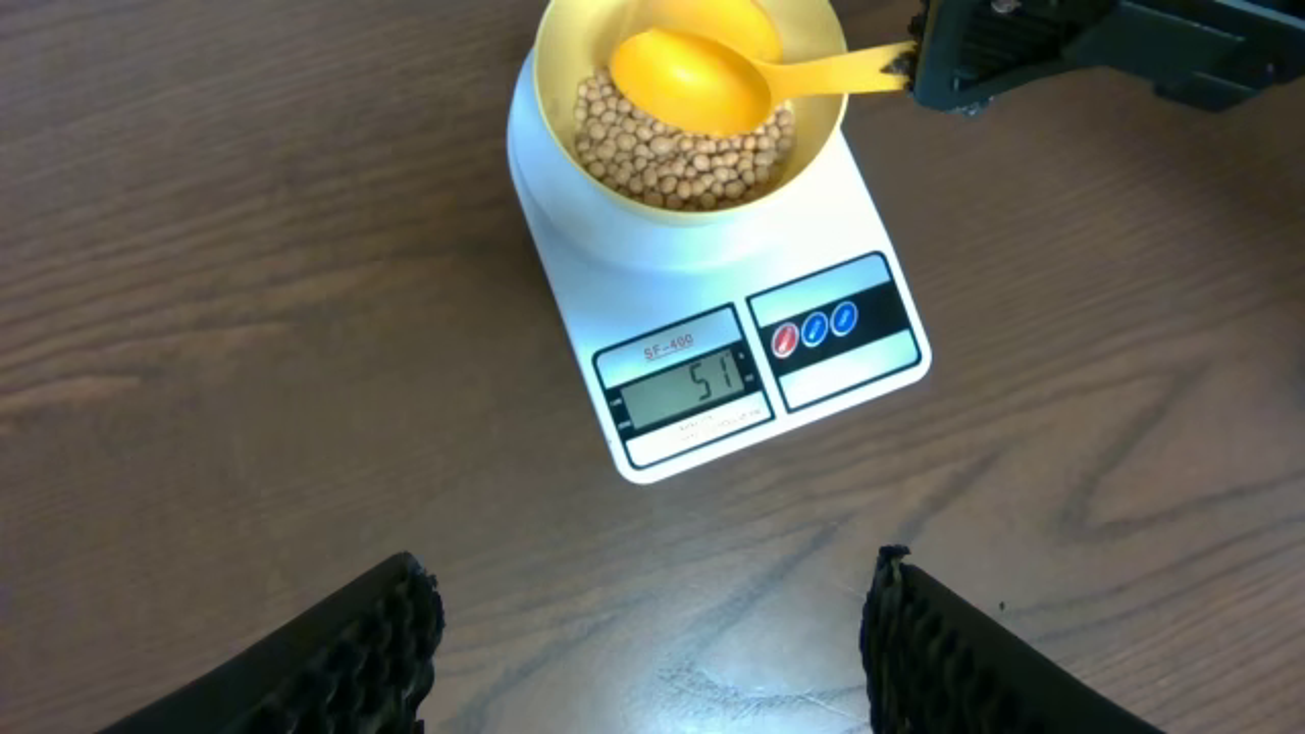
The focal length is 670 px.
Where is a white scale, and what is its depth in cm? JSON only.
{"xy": [741, 319], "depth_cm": 29.5}
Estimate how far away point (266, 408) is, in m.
0.304
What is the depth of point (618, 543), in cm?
29.8
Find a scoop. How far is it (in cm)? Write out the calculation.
Location: (708, 90)
Edge pixels: (613, 78), (888, 91)
Span in pixels = √((888 − 613)² + (91 − 78)²) = 275 px
True span ≈ 10.7 cm
Distance from the camera = focal length × true span ÷ span in pixels = 670 × 10.7 ÷ 275 = 26.1 cm
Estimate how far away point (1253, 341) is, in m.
0.319
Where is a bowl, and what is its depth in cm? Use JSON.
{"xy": [578, 41], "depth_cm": 26.4}
